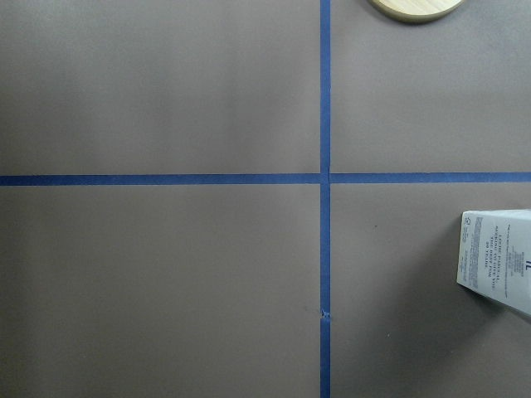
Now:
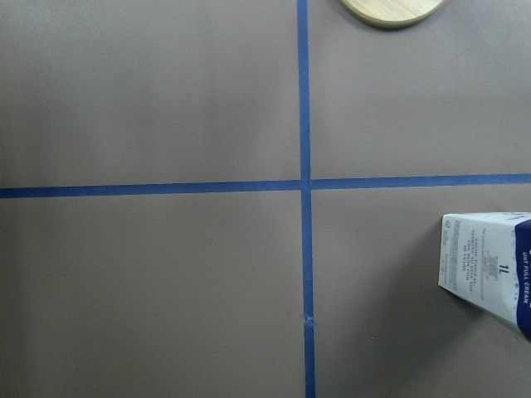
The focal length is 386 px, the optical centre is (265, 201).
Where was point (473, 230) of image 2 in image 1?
[496, 227]
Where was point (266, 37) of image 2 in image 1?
[289, 29]
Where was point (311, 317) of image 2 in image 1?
[328, 313]
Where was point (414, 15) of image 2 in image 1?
[438, 9]
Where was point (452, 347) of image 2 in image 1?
[469, 345]
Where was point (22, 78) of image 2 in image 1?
[40, 64]
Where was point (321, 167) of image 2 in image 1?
[341, 160]
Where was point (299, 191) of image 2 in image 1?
[318, 185]
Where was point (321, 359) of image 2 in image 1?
[337, 356]
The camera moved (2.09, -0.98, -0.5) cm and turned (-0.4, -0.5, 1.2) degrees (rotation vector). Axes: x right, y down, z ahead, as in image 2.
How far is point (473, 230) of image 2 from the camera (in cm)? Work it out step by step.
In image 1: (496, 227)
Lens distortion: small
Corrected for the turn = (496, 227) rotated by (0.4, 0.5, -1.2) degrees = (501, 220)
Parallax in x = 501 - 473 = 28 px
Pixels from centre = 501 - 265 = 236 px
Depth = (focal length × move right - pixels from centre × move ahead) / parallax = (386 × 2.09 - 236 × (-0.5)) / 28 = (806.74 - (-118)) / 28 = 924.74 / 28 = 33.0 cm
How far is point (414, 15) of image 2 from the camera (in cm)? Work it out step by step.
In image 1: (438, 9)
Lens distortion: small
Corrected for the turn = (438, 9) rotated by (0.4, 0.5, -1.2) degrees = (439, 1)
Parallax in x = 439 - 414 = 25 px
Pixels from centre = 439 - 265 = 174 px
Depth = (focal length × move right - pixels from centre × move ahead) / parallax = (386 × 2.09 - 174 × (-0.5)) / 25 = (806.74 - (-87)) / 25 = 893.74 / 25 = 35.7 cm
